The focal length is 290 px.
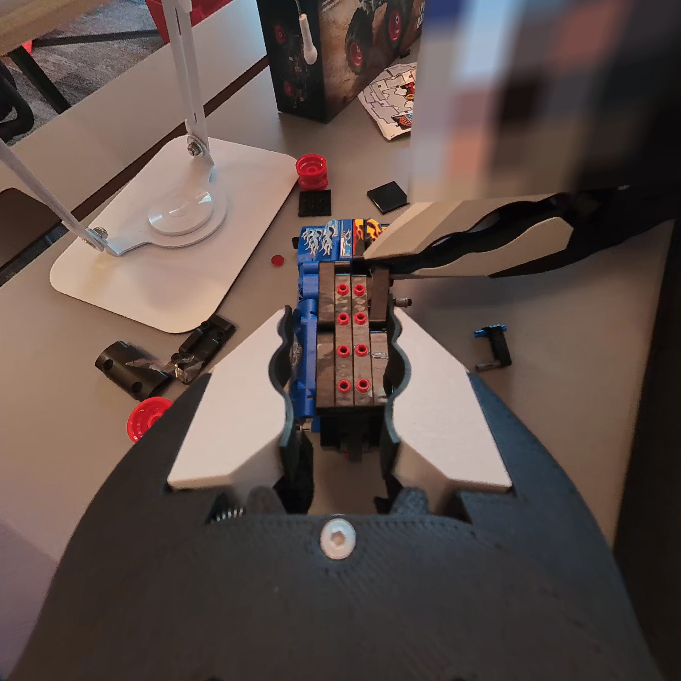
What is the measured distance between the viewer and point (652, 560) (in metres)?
0.151

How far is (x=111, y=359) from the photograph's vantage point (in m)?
0.214

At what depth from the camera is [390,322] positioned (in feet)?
0.410

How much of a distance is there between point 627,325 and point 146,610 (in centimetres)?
31.1

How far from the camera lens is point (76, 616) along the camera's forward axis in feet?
0.144

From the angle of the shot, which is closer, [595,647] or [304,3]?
[595,647]

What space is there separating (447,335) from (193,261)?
22.9 centimetres

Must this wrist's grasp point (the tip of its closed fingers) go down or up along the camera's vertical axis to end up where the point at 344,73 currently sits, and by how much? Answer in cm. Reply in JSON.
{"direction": "up", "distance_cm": 28.1}

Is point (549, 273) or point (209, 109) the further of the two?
point (209, 109)

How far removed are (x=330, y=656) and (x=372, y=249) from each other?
14.3cm

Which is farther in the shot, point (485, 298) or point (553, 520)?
point (485, 298)

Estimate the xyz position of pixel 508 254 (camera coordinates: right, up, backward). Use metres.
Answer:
(0.087, 0.045, -0.148)

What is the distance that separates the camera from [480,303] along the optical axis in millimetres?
233

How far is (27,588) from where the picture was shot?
6.65 inches

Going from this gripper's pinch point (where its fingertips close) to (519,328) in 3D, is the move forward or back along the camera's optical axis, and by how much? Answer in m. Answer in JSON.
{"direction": "forward", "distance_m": 0.071}

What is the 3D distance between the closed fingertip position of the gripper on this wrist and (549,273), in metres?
0.202

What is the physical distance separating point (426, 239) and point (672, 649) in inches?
8.83

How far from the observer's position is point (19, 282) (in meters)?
0.260

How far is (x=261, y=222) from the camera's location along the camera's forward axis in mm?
274

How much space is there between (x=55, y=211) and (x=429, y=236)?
0.838 feet

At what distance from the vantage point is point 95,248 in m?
0.251

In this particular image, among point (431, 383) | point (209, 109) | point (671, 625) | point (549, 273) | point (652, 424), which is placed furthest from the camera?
point (209, 109)

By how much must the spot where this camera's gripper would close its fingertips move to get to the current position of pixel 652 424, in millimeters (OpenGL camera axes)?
(200, -69, -32)

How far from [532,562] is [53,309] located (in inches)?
13.80

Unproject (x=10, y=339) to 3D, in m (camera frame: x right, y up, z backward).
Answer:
(-0.274, 0.001, -0.237)

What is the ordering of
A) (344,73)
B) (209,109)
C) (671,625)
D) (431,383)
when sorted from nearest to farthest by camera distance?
1. (431,383)
2. (671,625)
3. (344,73)
4. (209,109)

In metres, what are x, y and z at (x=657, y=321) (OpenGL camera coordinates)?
(0.242, 0.014, -0.218)
